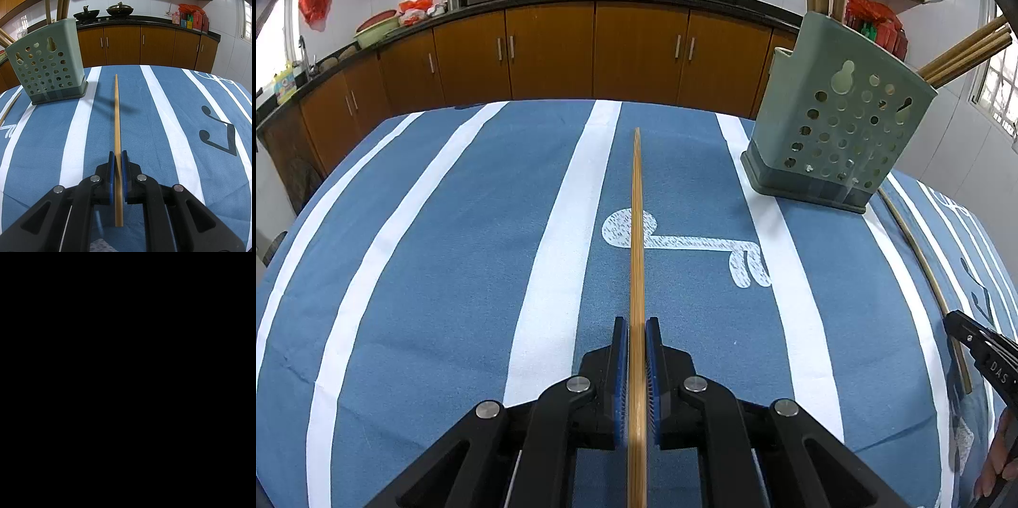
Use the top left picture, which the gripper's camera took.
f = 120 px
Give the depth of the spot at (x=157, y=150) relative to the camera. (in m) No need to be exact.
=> Approx. 0.14 m
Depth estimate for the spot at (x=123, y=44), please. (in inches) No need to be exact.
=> Approx. 41 in
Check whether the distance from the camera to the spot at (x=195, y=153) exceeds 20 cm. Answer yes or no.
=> No
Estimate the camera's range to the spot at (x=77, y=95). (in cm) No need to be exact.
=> Approx. 20 cm
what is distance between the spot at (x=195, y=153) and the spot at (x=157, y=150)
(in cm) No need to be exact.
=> Approx. 5 cm
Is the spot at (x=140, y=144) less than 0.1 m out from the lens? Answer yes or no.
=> No
